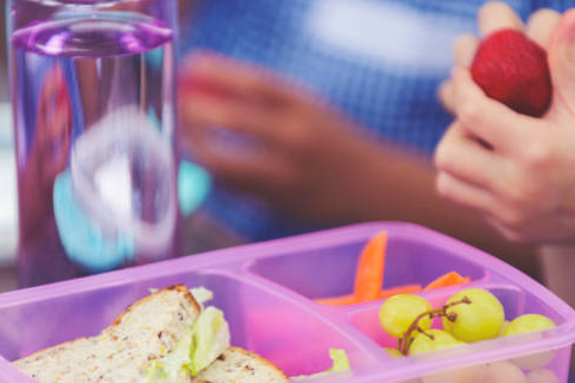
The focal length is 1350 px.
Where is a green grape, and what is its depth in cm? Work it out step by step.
Location: (473, 316)
Edge pixels: (442, 318), (504, 316)
Size in pixels = √((504 - 442)² + (318 - 316)²) = 62 px
True size ≈ 2.2 cm
Distance from the camera = focal length × true size / size in pixels = 1350 × 2.2 / 62 = 47.9 cm
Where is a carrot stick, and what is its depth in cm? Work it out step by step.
Location: (371, 268)
Edge pixels: (362, 300), (379, 231)
Size in pixels = √((379 - 362)² + (300 - 231)²) = 71 px
True size ≈ 2.9 cm
Distance from the camera = focal length × true size / size in pixels = 1350 × 2.9 / 71 = 55.1 cm
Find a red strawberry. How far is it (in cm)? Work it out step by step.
Location: (513, 71)
Edge pixels: (486, 37), (545, 110)
Size in pixels = √((545 - 486)² + (110 - 37)²) = 94 px
True size ≈ 3.9 cm
Distance from the camera = focal length × true size / size in pixels = 1350 × 3.9 / 94 = 56.0 cm
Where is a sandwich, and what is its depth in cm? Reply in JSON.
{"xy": [137, 356], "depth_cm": 47.5}
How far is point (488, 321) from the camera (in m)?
0.482
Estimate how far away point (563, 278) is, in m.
0.757
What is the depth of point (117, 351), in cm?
48.3
